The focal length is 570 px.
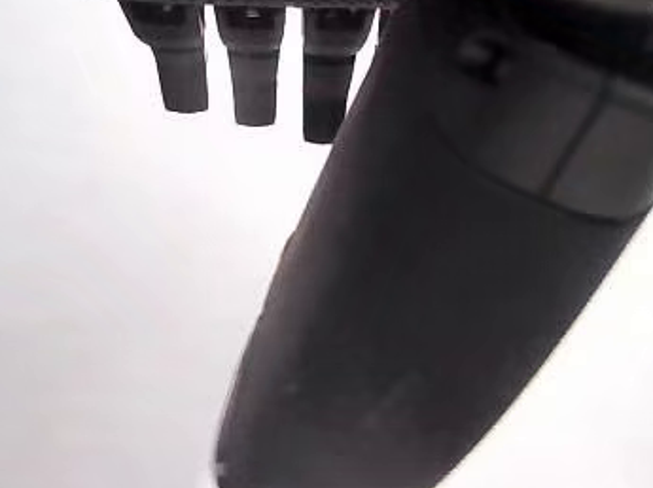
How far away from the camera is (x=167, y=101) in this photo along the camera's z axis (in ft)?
0.460

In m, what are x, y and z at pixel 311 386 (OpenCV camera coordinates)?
(-0.002, 0.020, 0.084)

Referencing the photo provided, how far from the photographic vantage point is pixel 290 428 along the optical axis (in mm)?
91

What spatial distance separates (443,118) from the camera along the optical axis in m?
0.058

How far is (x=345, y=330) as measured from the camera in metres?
0.076

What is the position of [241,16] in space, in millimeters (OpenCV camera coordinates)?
(-17, -46, 110)

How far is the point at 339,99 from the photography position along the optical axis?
0.462ft

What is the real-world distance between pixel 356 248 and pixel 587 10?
0.035 m

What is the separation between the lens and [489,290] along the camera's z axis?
6.6 centimetres

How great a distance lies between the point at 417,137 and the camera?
2.37 inches

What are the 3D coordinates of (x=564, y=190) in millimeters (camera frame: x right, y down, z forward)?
(25, -6, 59)

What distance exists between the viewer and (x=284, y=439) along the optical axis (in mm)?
92

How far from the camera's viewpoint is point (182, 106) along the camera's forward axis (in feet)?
0.466

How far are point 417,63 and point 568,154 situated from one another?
18mm

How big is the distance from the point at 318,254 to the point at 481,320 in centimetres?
2.2

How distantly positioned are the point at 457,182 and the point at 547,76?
1.4 cm
